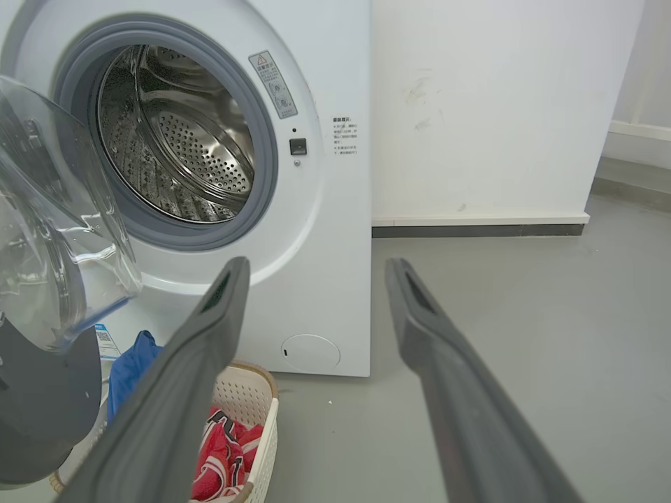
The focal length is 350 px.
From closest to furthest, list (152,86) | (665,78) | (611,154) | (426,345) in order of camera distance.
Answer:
(426,345) < (152,86) < (665,78) < (611,154)

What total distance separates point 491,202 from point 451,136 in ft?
0.838

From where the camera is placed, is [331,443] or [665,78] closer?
[331,443]

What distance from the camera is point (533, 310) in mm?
882

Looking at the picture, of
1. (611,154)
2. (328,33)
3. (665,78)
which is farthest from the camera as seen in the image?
(611,154)

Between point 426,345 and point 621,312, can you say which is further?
point 621,312

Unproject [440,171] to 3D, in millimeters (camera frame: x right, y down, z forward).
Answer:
(313, -243, 1059)

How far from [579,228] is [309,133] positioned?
1076 mm

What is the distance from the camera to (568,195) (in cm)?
108.7

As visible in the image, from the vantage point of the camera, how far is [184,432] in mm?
63

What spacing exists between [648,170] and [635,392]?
1.184 meters

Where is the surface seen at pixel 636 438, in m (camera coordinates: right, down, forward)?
(0.515, 0.320, 0.602)

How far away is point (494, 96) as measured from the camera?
948 mm

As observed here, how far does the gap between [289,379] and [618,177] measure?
1534 millimetres

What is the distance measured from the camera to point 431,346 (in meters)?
0.083

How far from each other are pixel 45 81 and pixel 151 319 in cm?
42.8

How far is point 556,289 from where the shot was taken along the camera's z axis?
0.941 metres

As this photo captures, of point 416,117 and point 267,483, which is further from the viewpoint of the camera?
point 416,117

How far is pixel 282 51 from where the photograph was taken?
40.1 cm

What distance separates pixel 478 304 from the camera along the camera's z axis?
2.988 ft

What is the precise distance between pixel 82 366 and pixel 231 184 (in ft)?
2.261

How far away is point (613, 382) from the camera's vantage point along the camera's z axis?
700 mm

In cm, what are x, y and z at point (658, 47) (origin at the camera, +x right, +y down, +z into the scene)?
(115.5, -72.7, 123.5)
